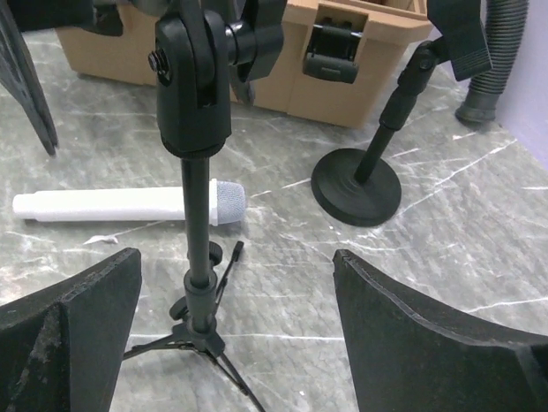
> Lateral offset, tool tip to the white microphone at x=153, y=203? Tell me briefly.
Roughly 9.4 cm to the left.
> How far forward is the white microphone at x=153, y=203, measured from the fingertips along where the gripper points? Tell me briefly.
17.6 cm along the approach axis.
> Does reaching the tan case at x=393, y=24 mean moving the hand left or right? Answer in a sentence.
I'm going with right.
> How far in front of the end effector tip, along its axis, is the tan case at x=393, y=24? Tell me briefly.
Something like 29.2 cm.
